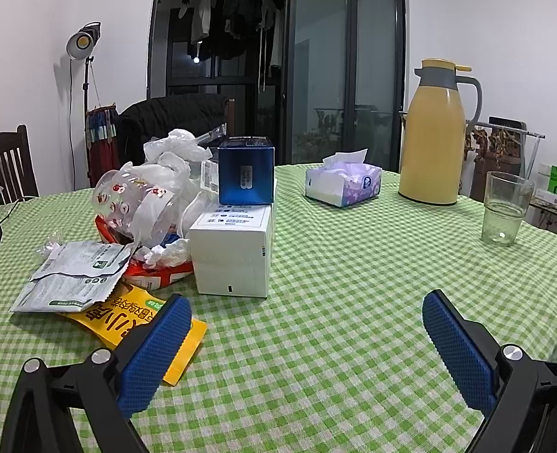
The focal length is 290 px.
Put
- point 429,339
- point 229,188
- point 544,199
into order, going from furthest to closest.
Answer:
point 544,199, point 229,188, point 429,339

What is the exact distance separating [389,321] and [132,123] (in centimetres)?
116.5

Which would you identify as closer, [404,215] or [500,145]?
[404,215]

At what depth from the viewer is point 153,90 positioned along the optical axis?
3.122 metres

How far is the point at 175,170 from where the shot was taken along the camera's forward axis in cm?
31.7

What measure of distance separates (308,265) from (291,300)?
7.0cm

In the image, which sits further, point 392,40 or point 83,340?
point 392,40

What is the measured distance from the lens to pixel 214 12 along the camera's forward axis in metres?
2.536

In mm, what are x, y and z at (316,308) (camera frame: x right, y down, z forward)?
(34, 75, 255)

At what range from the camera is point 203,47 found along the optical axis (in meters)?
3.058

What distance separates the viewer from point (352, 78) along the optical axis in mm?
2276

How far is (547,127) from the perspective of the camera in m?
1.427

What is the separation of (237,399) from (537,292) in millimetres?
339

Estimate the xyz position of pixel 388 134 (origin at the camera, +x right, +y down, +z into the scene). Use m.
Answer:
(1.108, -0.936, 2.673)

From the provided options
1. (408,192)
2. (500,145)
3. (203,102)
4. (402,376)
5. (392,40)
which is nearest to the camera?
(402,376)

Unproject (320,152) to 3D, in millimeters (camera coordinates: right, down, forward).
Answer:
(369, -655, 2495)

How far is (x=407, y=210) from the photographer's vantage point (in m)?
0.500

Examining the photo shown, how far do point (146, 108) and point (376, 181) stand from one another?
982 millimetres

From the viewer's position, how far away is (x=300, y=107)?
225.4 cm

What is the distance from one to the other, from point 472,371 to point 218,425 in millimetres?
145

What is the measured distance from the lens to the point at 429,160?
520mm

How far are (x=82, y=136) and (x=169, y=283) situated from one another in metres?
1.805

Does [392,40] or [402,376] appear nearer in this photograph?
[402,376]
